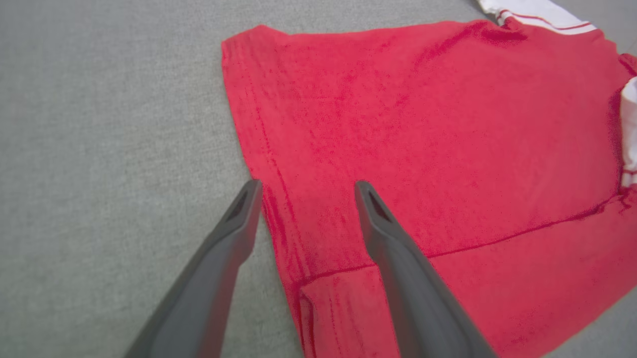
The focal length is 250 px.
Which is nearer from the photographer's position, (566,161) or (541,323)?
(541,323)

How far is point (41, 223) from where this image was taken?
122 millimetres

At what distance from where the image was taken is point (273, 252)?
0.135m

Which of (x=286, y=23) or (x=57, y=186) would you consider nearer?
(x=57, y=186)

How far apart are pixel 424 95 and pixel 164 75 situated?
0.188 metres

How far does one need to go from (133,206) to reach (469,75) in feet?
0.842

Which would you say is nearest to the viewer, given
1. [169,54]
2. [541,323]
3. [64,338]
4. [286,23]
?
[64,338]

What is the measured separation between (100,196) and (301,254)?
0.116 metres

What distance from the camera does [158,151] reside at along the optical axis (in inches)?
5.63

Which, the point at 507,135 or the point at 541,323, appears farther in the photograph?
the point at 507,135

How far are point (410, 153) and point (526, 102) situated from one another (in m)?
0.125

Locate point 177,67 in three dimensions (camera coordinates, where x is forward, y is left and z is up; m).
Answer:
(0.165, 0.098, 0.077)

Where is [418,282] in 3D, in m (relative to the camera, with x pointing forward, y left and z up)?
(0.064, -0.026, -0.027)

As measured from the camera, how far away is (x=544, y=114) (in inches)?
7.78

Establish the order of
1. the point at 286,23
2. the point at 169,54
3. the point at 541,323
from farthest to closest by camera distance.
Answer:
the point at 286,23
the point at 169,54
the point at 541,323

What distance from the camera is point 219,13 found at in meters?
0.189

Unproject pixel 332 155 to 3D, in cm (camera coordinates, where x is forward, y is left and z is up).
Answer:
(15.7, -0.8, 1.5)

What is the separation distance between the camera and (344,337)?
4.85 inches

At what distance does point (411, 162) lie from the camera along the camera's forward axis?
164mm

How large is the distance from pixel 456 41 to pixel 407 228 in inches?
6.84

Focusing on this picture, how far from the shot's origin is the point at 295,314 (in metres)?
0.125

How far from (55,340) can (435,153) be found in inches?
9.29

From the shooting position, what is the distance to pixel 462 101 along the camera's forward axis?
188 millimetres
